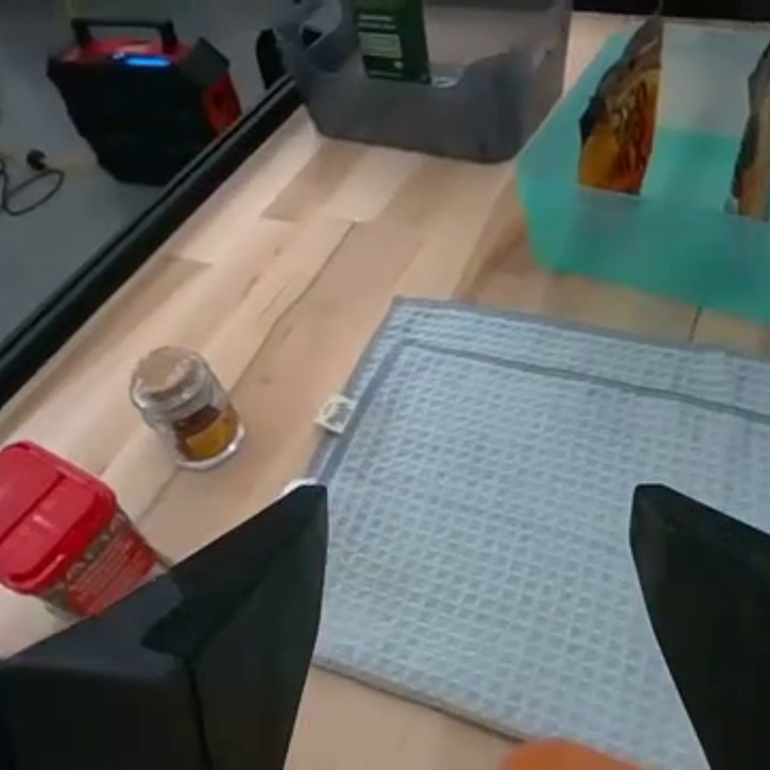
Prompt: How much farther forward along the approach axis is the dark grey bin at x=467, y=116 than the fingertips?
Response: 41.5 cm

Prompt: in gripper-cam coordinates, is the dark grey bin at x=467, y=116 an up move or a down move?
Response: Up

